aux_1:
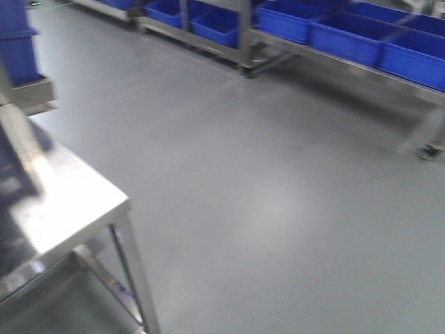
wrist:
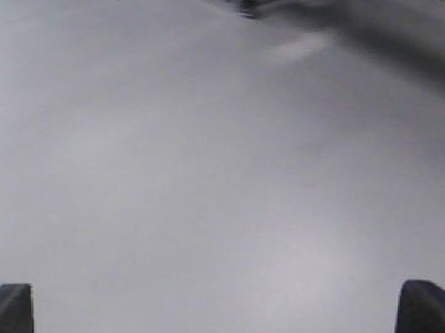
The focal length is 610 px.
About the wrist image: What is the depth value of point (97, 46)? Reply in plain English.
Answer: 2.15 meters from the camera.
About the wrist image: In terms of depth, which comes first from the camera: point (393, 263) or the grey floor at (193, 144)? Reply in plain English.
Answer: The closer one is point (393, 263).
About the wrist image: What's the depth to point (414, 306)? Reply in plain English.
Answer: 0.13 meters or so.
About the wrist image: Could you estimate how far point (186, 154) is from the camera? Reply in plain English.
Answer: Estimated at 1.68 meters.
